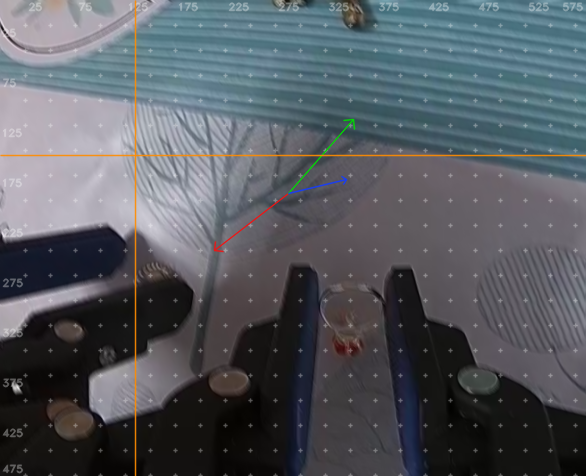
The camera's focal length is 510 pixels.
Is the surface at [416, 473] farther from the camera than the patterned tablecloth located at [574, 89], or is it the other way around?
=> the patterned tablecloth located at [574, 89]
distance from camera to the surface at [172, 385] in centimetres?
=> 16.5 centimeters
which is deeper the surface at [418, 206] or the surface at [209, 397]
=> the surface at [418, 206]
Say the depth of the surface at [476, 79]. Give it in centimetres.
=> 13.4 centimeters
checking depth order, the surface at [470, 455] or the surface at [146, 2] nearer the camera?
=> the surface at [470, 455]
